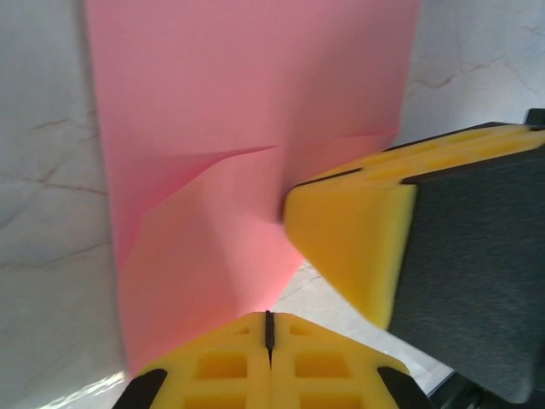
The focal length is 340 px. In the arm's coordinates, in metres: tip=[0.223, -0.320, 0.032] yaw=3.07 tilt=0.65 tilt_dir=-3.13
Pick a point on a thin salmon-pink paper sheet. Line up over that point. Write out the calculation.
Thin salmon-pink paper sheet: pixel (232, 100)
Where the gripper would land: (239, 303)
Offset right in the image ≈ 0.000 m
Offset up in the image ≈ 0.061 m
Image right, in the arm's axes = (cos(yaw), sin(yaw)) = (cos(3.07), sin(3.07)) = (-0.997, 0.072)
Image up, in the arm's axes = (-sin(yaw), cos(yaw)) = (-0.072, -0.997)
Move = offset right × image right + offset up × image up = 0.000 × (-0.997, 0.072) + 0.061 × (-0.072, -0.997) = (-0.004, -0.061) m
Target = tip + move = (0.223, -0.320) + (-0.004, -0.061) = (0.219, -0.381) m
Length of the move = √((-0.004)² + (-0.061)²) = 0.061 m
Already lined up (within 0.02 m)? 0.061 ≥ 0.02, so no
